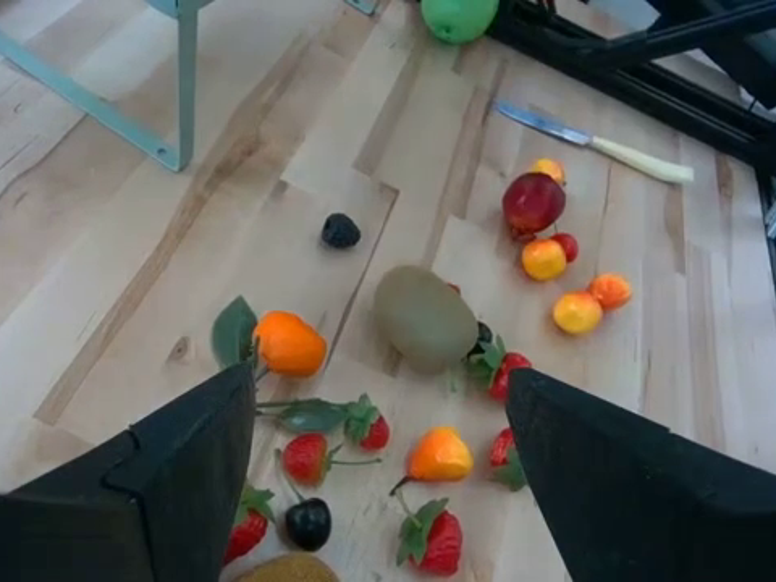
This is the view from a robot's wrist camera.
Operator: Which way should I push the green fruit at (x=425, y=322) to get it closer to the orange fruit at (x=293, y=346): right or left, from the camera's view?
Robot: left
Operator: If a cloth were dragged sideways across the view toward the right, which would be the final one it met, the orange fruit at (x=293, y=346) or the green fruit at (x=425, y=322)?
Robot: the green fruit
